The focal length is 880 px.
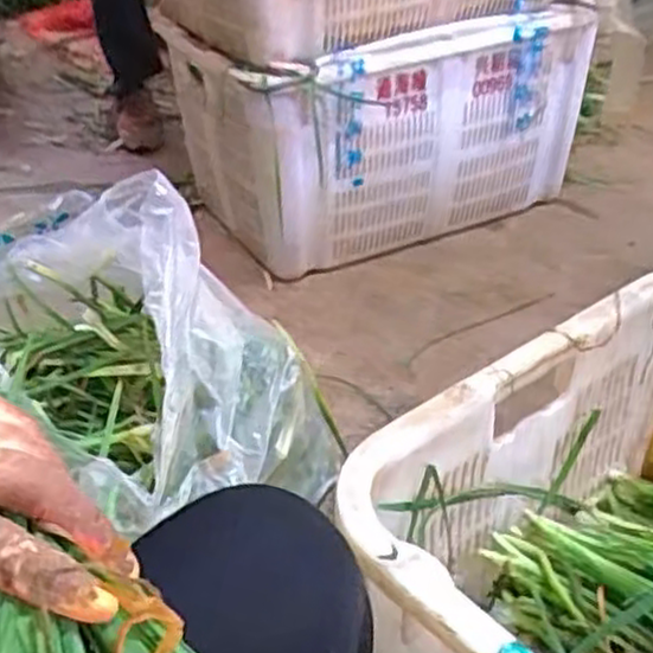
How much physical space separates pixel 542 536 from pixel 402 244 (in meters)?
0.941

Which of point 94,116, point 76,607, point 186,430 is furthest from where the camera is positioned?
point 94,116

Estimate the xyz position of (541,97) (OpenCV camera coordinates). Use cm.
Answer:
(37.3, -39.7, 157.8)

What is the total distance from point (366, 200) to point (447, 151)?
0.537ft

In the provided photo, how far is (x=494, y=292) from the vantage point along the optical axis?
151.5cm

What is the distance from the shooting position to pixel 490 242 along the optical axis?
1669 millimetres

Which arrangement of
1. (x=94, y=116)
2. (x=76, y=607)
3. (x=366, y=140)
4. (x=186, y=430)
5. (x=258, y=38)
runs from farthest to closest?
(x=94, y=116) > (x=366, y=140) > (x=258, y=38) > (x=186, y=430) > (x=76, y=607)

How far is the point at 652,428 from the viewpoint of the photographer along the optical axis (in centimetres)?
88.9

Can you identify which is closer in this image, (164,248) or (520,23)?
(164,248)

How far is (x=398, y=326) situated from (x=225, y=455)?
2.903 feet

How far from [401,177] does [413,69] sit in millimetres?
177

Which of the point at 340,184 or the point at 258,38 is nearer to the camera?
the point at 258,38

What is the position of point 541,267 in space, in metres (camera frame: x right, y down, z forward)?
(0.378, -0.103, 1.579)

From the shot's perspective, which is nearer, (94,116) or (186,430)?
(186,430)

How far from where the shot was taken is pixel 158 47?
2.068 m

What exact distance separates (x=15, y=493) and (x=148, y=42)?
1956mm

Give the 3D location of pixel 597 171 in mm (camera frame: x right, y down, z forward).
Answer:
(621, -354, 2070)

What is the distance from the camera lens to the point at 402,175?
151.7cm

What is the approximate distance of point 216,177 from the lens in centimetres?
161.4

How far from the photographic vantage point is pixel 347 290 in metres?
1.535

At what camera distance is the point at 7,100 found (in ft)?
8.139

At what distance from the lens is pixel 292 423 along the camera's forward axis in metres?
0.664

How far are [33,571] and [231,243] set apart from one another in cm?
135.8
